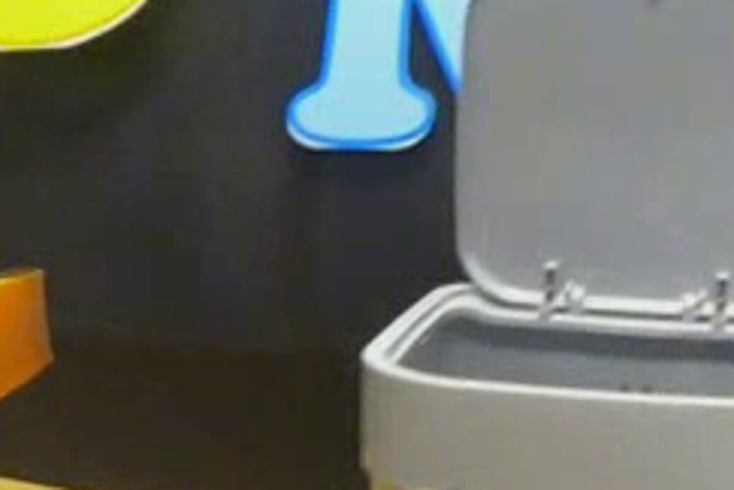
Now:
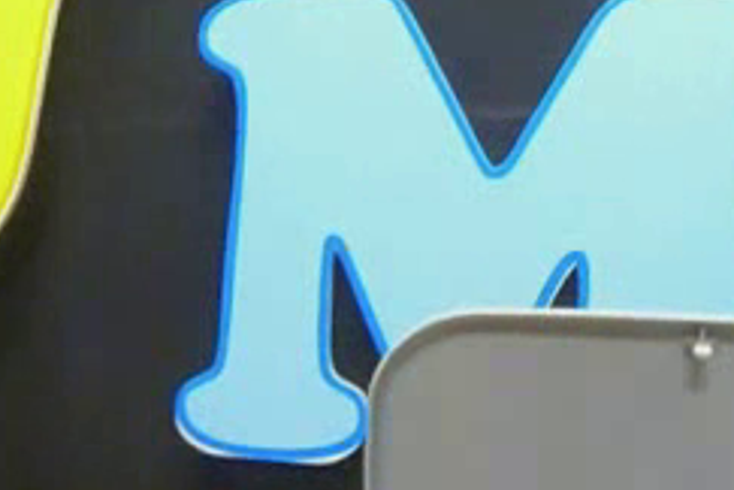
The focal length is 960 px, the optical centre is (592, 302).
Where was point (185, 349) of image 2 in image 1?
[296, 73]
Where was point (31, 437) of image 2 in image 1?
[165, 156]
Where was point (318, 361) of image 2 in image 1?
[400, 75]
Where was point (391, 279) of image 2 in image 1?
[453, 20]
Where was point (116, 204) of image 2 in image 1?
out of view
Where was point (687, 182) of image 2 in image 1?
out of view
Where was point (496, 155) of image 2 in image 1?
out of view
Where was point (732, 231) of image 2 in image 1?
out of view
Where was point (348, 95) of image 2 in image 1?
out of view
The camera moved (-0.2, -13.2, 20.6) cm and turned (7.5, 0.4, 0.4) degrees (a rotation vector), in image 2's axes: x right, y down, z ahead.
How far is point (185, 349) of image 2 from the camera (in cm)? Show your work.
Match in image 1: (296, 73)
Lens distortion: too large to triangulate
Depth by eye: about 51.4 cm
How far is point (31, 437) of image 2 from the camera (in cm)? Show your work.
Match in image 1: (165, 156)
Lens distortion: too large to triangulate
Depth by eye: about 52.1 cm
